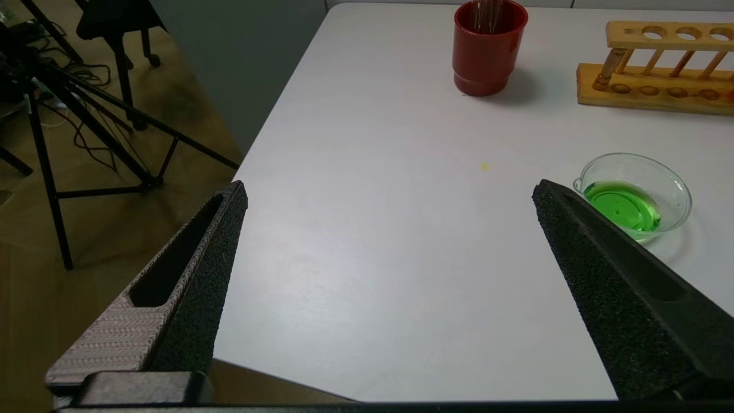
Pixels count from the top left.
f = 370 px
The spot at (66, 320) from the spot at (111, 218), distance, in inches? Reply in plain English.
Answer:
As the crow flies, the spot at (66, 320) to the spot at (111, 218) is 16 in.
Would you say the spot at (584, 291) is behind the spot at (363, 388), depth-wise, from the camera's view?
Answer:
Nope.
Find the tripod. Give the pixel, then the depth in inches. It may not be in the frame, in which case answer n/a.
Answer:
(86, 143), 70 in
